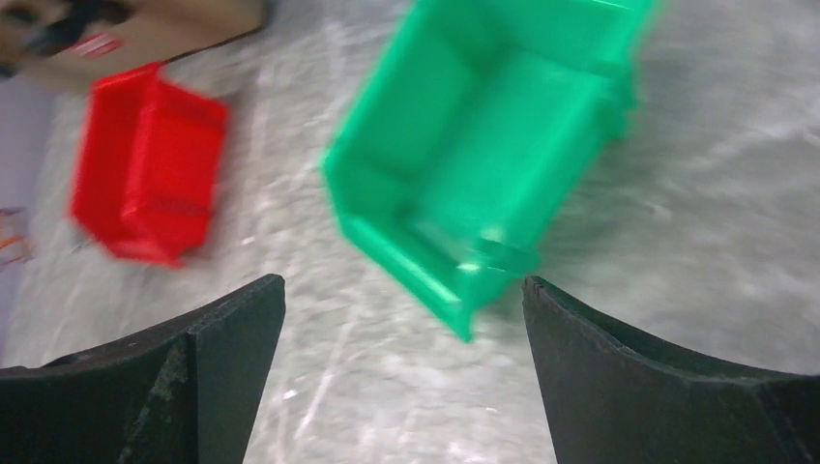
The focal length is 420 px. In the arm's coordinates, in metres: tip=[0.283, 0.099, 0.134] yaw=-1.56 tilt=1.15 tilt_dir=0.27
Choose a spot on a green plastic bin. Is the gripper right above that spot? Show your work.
Green plastic bin: at (496, 101)
Where the gripper would land: (465, 291)
Offset right in the image ≈ -0.004 m
Offset up in the image ≈ 0.130 m
Image right, in the arm's axes = (cos(yaw), sin(yaw)) = (cos(-1.56), sin(-1.56)) = (0.011, -1.000)
Image up, in the arm's axes = (-sin(yaw), cos(yaw)) = (1.000, 0.011)
Move = offset right * image right + offset up * image up = -0.004 * (0.011, -1.000) + 0.130 * (1.000, 0.011) = (0.130, 0.005) m
Target = tip + move = (0.283, 0.099) + (0.130, 0.005) = (0.413, 0.104) m
Distance to move = sqrt(0.130^2 + 0.005^2) = 0.130 m
Lined up (within 0.02 m)? 0.130 >= 0.02, so no
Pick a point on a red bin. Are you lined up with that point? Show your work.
Red bin: at (155, 128)
Where the gripper would land: (465, 291)
Offset right in the image ≈ -0.288 m
Offset up in the image ≈ 0.151 m
Image right, in the arm's axes = (cos(yaw), sin(yaw)) = (cos(-1.56), sin(-1.56)) = (0.011, -1.000)
Image up, in the arm's axes = (-sin(yaw), cos(yaw)) = (1.000, 0.011)
Move = offset right * image right + offset up * image up = -0.288 * (0.011, -1.000) + 0.151 * (1.000, 0.011) = (0.148, 0.290) m
Target = tip + move = (0.283, 0.099) + (0.148, 0.290) = (0.431, 0.389) m
Distance to move = sqrt(0.148^2 + 0.290^2) = 0.326 m
Lined up (within 0.02 m)? 0.326 >= 0.02, so no
